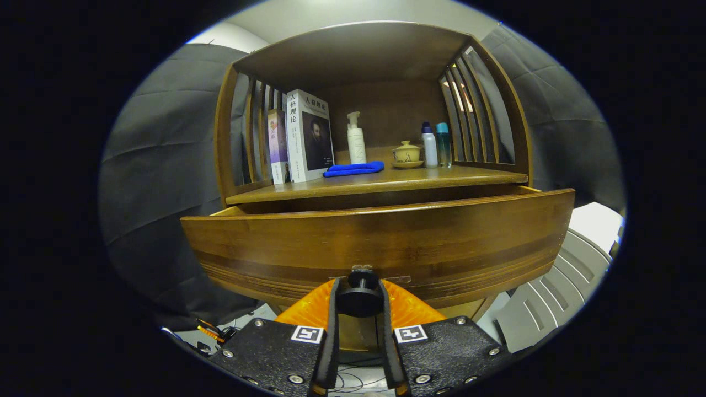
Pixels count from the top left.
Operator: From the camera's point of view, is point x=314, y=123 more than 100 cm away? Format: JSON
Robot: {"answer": false}
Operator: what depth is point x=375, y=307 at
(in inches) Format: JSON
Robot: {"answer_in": 4.3}
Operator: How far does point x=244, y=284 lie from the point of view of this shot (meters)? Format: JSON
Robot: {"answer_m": 0.175}
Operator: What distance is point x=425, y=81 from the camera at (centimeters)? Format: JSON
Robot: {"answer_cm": 46.0}
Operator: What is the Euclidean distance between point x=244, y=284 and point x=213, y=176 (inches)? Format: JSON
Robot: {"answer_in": 32.9}
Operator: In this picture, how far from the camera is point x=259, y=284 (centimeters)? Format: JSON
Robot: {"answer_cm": 17.1}
